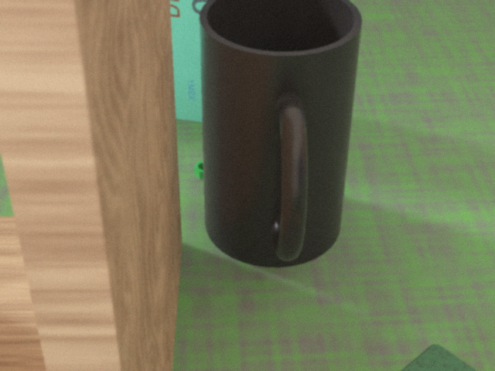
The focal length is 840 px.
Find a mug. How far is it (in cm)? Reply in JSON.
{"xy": [253, 126], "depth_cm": 33.7}
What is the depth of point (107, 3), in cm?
16.4
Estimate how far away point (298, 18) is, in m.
0.37
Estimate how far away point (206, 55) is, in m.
0.34
